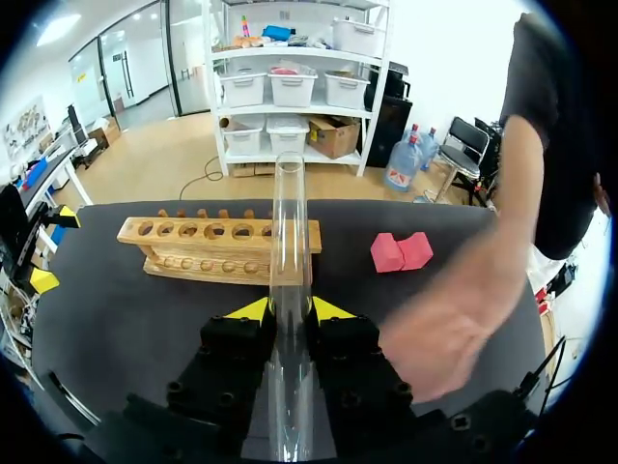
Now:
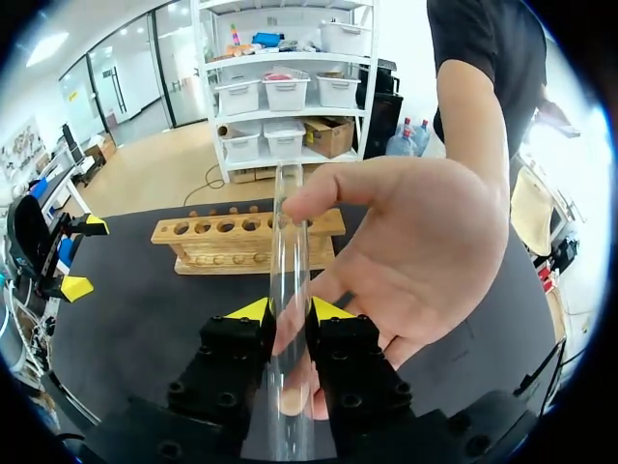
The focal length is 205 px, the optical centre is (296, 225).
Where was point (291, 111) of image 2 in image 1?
[296, 108]
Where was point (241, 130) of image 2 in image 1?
[244, 123]
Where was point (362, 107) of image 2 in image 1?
[369, 109]
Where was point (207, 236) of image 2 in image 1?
[168, 240]
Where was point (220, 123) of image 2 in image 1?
[223, 114]
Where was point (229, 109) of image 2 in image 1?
[232, 101]
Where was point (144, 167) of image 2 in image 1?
[145, 154]
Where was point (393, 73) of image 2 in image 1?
[404, 78]
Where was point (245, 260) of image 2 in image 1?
[213, 267]
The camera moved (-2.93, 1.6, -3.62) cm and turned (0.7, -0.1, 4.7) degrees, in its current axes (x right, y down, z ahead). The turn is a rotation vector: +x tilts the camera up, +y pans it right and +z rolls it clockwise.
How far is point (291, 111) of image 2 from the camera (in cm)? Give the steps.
Same point in image 1: (296, 108)
Lens distortion: too large to triangulate
Depth ≈ 123.2 cm
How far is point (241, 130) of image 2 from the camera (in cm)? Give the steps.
Same point in image 1: (244, 123)
Lens distortion: too large to triangulate
Depth ≈ 146.8 cm
